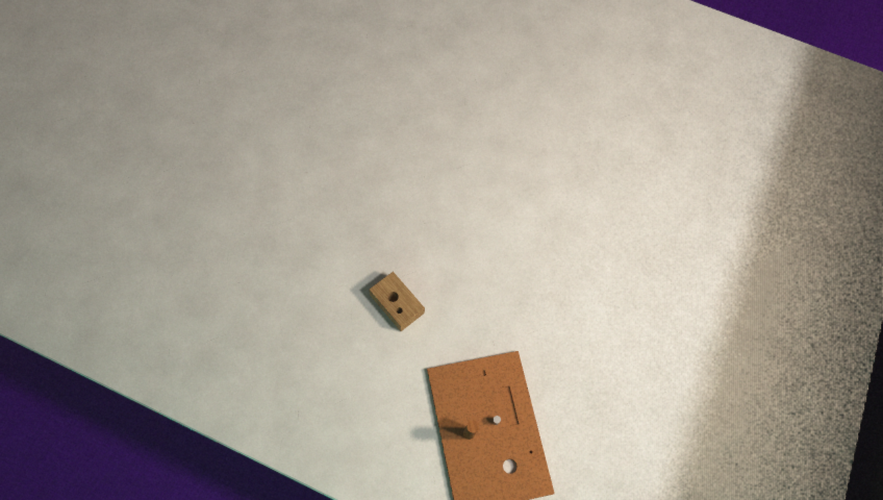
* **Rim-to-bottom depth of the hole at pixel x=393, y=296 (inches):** 0.8 in
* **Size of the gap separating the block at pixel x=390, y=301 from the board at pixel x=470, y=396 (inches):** 2.7 in
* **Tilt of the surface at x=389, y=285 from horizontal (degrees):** 1°
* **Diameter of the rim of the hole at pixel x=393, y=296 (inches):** 0.6 in
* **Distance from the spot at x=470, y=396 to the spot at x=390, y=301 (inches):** 6.9 in
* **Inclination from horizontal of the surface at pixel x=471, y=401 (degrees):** 0°
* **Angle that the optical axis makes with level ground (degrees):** 67°
